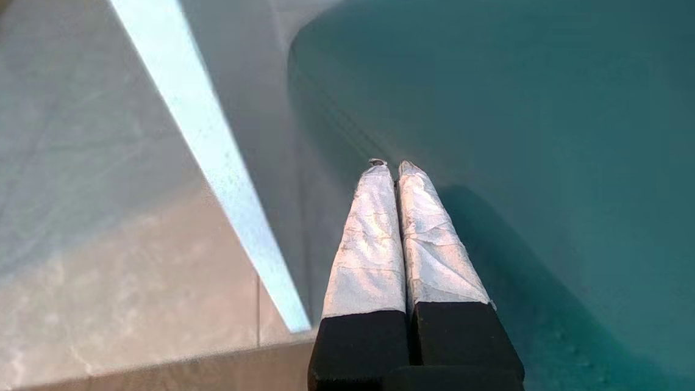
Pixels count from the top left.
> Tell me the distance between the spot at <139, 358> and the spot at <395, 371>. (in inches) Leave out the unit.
32.2
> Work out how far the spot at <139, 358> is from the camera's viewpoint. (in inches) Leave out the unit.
28.7
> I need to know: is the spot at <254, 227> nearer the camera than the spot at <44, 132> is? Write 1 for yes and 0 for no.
1
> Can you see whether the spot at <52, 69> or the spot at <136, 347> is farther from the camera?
spot at <52, 69>
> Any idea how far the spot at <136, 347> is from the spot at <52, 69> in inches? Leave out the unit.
43.4
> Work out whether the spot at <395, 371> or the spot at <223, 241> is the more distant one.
spot at <223, 241>
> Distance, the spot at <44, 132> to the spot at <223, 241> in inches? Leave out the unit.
27.8
